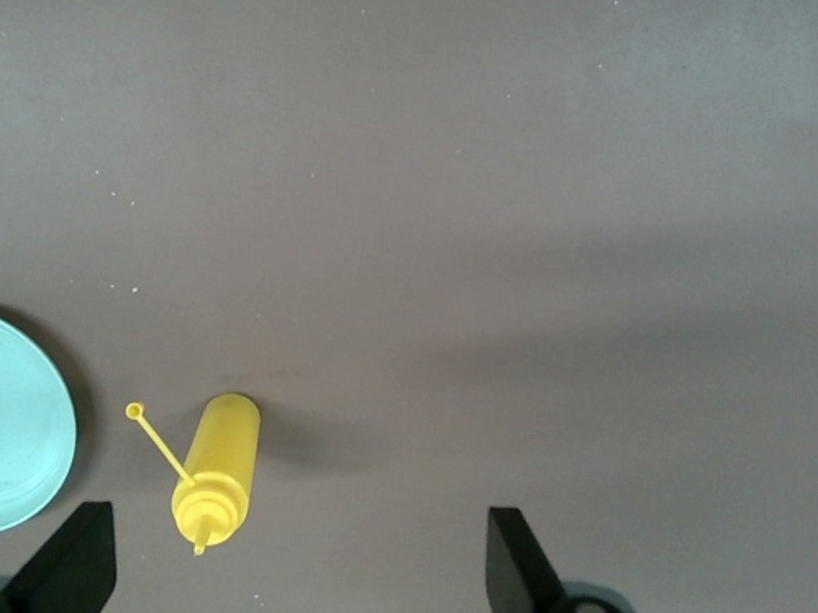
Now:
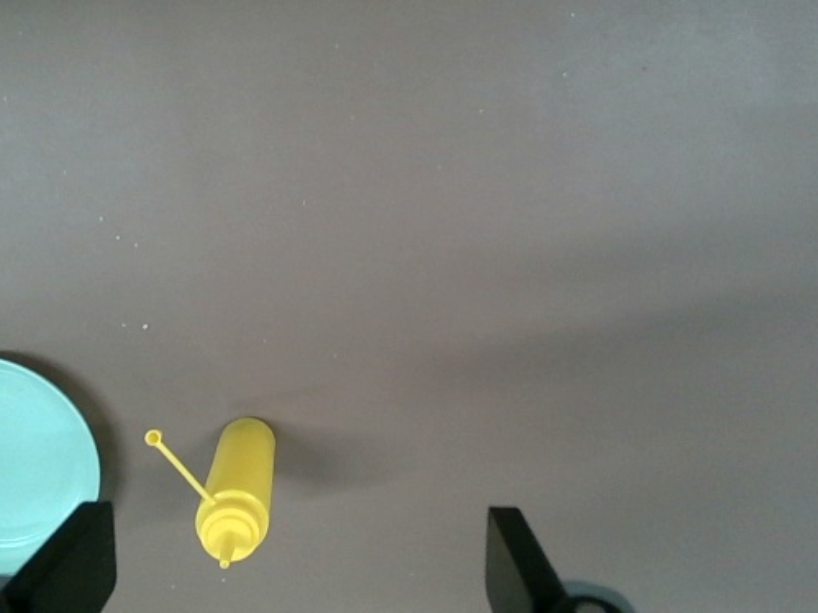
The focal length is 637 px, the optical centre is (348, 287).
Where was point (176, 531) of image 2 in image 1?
[149, 503]
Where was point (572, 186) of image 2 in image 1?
[595, 184]
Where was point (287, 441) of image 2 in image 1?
[273, 420]
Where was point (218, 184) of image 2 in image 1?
[224, 147]
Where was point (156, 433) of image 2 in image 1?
[138, 406]
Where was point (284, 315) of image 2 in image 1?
[281, 291]
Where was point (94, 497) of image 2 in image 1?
[68, 461]
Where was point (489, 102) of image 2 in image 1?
[518, 87]
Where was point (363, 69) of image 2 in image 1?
[388, 39]
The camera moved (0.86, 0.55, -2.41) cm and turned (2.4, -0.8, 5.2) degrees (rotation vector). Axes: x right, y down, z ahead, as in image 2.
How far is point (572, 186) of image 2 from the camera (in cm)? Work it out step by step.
Same point in image 1: (595, 184)
Lens distortion: small
Without the rotation = (595, 184) rotated by (-2.4, 0.8, -5.2) degrees = (594, 188)
Shift in x = 594 − 572 = 22 px
Pixels from centre = 594 − 348 = 246 px
Depth = (focal length × move right − pixels from centre × move ahead) ÷ shift = (637 × 0.86 − 246 × (-2.41)) ÷ 22 = (547.82 − (-592.86)) ÷ 22 = 1140.68 ÷ 22 = 51.8 cm
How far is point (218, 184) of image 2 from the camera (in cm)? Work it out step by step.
Same point in image 1: (224, 147)
Lens distortion: small
Without the rotation = (224, 147) rotated by (-2.4, 0.8, -5.2) degrees = (223, 186)
Shift in x = 223 − 218 = 5 px, too small to triangulate
Depth ≈ 51.4 cm
